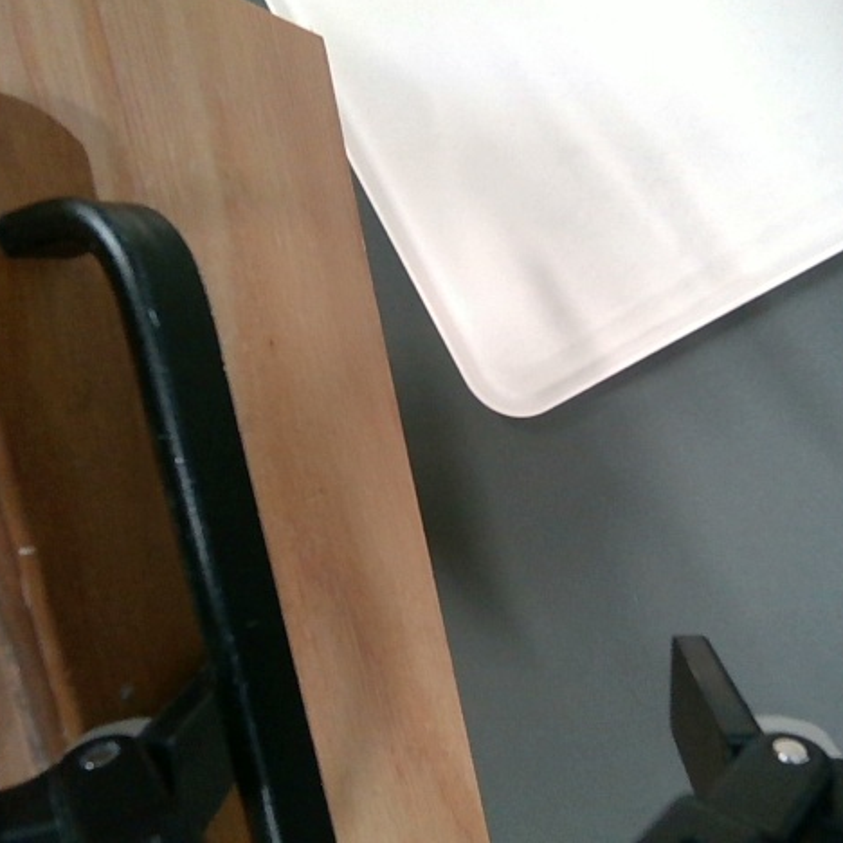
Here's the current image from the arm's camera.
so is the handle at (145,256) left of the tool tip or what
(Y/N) Y
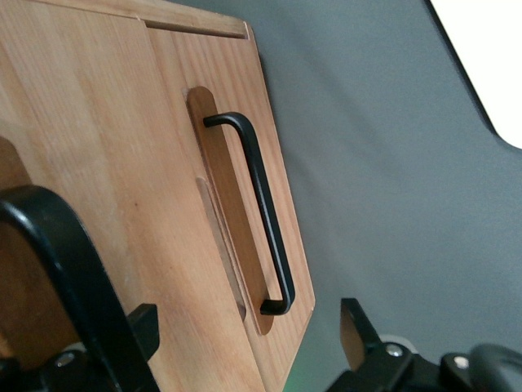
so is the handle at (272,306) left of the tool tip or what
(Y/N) N
